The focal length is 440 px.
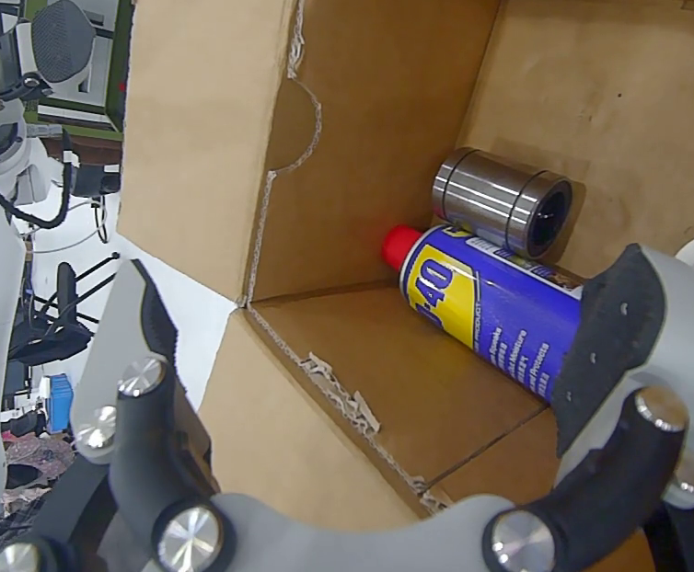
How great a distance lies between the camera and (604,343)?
0.273 ft

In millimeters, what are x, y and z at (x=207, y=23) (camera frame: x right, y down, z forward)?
(-80, -147, 237)

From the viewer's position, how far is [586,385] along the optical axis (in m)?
0.08

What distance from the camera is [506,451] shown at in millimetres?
215

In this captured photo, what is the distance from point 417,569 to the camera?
5.7 centimetres

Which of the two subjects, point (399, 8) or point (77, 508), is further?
point (399, 8)

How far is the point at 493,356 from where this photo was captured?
0.25 m

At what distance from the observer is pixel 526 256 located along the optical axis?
0.812 feet

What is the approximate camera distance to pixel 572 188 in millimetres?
249

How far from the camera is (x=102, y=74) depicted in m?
1.69

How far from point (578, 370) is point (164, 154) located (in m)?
0.27

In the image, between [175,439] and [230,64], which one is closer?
[175,439]

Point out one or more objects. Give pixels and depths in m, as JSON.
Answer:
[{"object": "spray can", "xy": [494, 316], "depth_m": 0.238}, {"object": "open box", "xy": [393, 50], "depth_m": 0.242}, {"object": "steel cylinder", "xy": [498, 200], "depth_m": 0.242}]

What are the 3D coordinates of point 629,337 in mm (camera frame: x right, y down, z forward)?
(51, 10, 77)

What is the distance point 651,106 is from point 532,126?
7.2cm

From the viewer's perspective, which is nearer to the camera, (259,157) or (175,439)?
(175,439)

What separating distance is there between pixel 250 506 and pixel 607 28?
11.50 inches

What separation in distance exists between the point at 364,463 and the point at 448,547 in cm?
14.7
